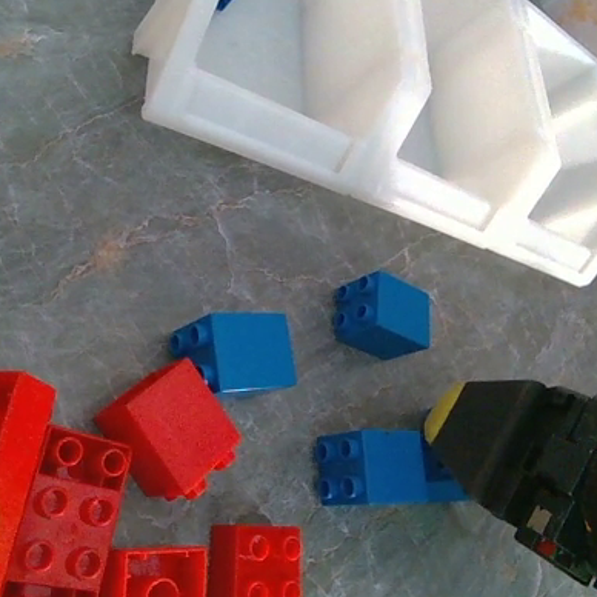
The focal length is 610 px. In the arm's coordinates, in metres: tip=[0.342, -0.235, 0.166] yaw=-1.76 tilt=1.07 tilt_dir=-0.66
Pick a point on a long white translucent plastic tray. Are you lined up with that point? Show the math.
Long white translucent plastic tray: at (374, 68)
Where the gripper would land if lowered vertically: (27, 517)
Gap right in the picture ≈ 0.129 m
Gap up in the picture ≈ 0.222 m
Picture right, in the arm's axes = (cos(yaw), sin(yaw)) = (cos(-1.76), sin(-1.76)) = (-0.188, -0.982)
Picture up, in the arm's axes = (-sin(yaw), cos(yaw)) = (0.982, -0.188)
Move = gap right × picture right + gap up × picture up = 0.129 × (-0.188, -0.982) + 0.222 × (0.982, -0.188) = (0.194, -0.168) m
Goal = tip + move = (0.342, -0.235) + (0.194, -0.168) = (0.536, -0.403) m
Length of the move = √(0.194² + (-0.168)²) = 0.257 m
Lined up (within 0.02 m)? 0.257 ≥ 0.02, so no
